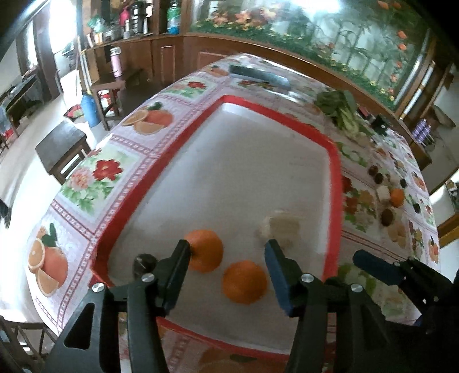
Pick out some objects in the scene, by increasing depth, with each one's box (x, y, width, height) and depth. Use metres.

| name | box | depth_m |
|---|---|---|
| orange fruit | [222, 260, 46, 44] | 0.120 |
| orange fruit | [184, 230, 39, 43] | 0.130 |
| beige round food | [134, 121, 30, 14] | 0.217 |
| white tray with red rim | [99, 96, 243, 262] | 0.218 |
| beige round food | [122, 110, 26, 16] | 0.228 |
| orange fruit | [143, 110, 30, 17] | 0.234 |
| dark round fruit | [368, 165, 10, 12] | 0.252 |
| dark wooden stool | [118, 81, 44, 35] | 0.748 |
| blue bottle | [80, 91, 21, 37] | 1.072 |

